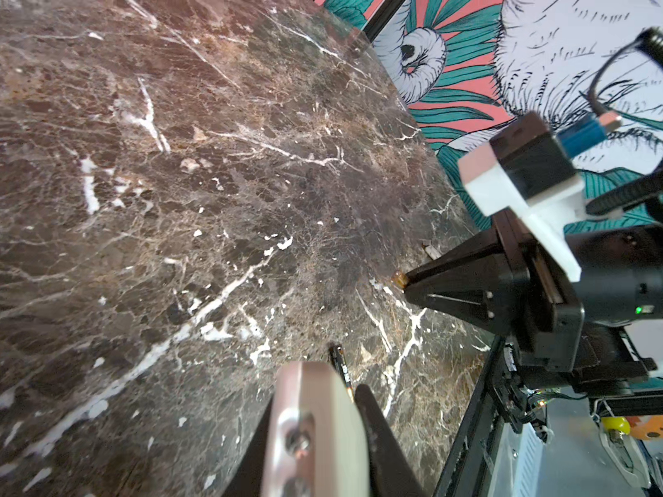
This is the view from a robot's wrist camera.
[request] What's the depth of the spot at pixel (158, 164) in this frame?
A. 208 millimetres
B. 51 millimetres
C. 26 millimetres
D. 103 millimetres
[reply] A
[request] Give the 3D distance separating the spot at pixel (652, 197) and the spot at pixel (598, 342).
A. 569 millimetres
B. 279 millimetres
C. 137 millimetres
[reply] B
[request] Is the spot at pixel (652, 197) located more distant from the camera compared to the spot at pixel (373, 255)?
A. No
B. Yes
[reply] A
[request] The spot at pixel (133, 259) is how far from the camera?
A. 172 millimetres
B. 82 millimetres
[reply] A
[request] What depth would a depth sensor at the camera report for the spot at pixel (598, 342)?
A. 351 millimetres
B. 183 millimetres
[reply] A
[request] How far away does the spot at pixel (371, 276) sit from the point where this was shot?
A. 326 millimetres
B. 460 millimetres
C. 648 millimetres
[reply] A
